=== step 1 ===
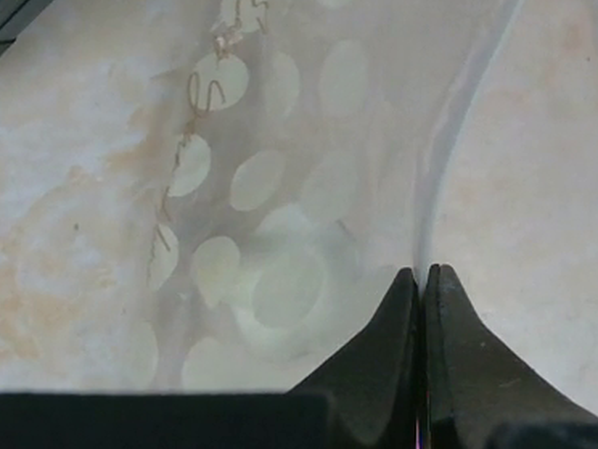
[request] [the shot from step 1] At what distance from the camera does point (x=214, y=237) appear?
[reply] 33.2cm, roughly.
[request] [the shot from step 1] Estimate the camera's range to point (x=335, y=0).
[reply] Roughly 32.0cm.
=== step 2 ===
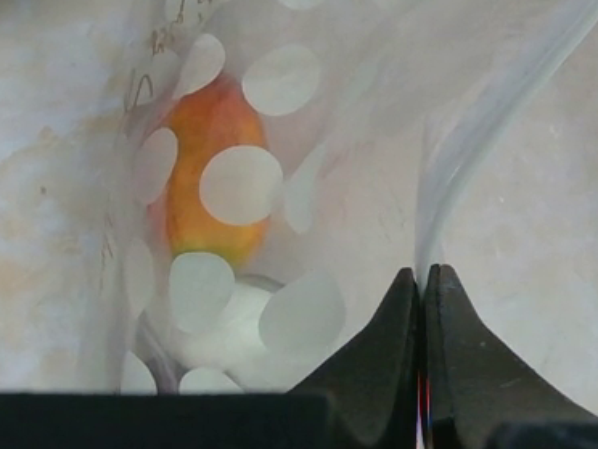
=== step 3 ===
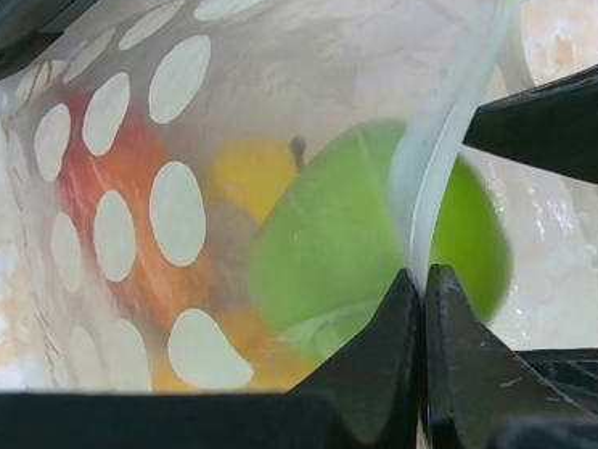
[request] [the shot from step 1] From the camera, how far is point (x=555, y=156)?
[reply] About 37.2cm.
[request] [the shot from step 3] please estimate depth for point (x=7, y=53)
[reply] I'd say 30.1cm.
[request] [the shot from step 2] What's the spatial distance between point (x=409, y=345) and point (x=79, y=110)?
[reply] Just about 27.3cm.
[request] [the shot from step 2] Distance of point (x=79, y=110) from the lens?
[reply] Its depth is about 33.9cm.
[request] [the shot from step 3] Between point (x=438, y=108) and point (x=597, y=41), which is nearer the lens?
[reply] Point (x=438, y=108) is in front.
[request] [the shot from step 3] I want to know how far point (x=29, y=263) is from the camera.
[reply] The depth is 34.7cm.
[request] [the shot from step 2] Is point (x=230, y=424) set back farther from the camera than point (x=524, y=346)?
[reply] Nope
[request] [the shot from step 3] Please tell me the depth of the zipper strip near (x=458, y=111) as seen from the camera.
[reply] I'd estimate 15.2cm.
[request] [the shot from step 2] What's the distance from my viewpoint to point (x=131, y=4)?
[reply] I'd say 34.6cm.
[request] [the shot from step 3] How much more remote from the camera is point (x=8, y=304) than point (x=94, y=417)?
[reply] 30.9cm farther.
